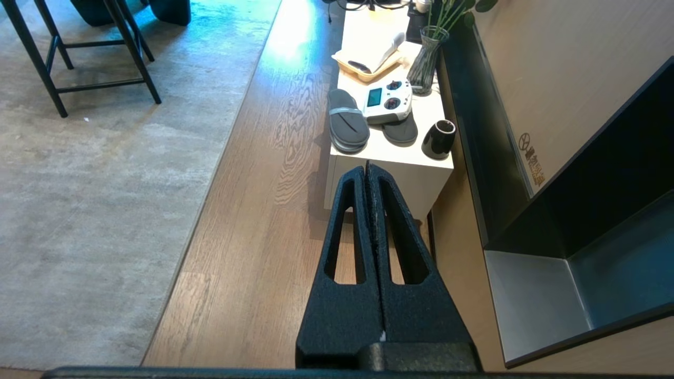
- depth to the small printed logo located at (531, 152): 79.1 cm
- the point at (126, 52) depth value: 187.0 cm
- the point at (42, 216) camera distance: 123.0 cm
- the point at (190, 321)/the point at (383, 45) farther from lens: The point at (383, 45)
